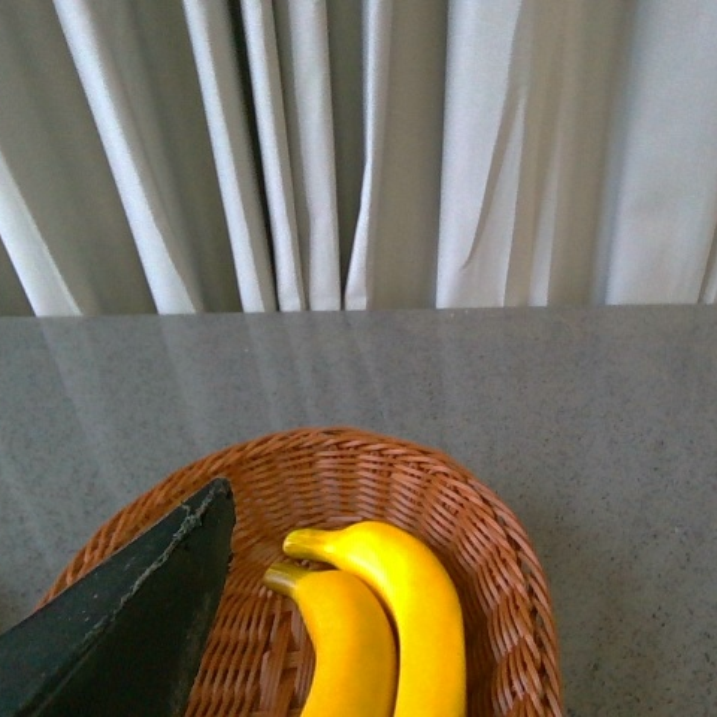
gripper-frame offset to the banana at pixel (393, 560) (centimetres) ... left 2.9, then down 17.9, then forward 14.6
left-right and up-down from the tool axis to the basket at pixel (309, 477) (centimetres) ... left 8.6, then down 18.0
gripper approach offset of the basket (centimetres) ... 21.4
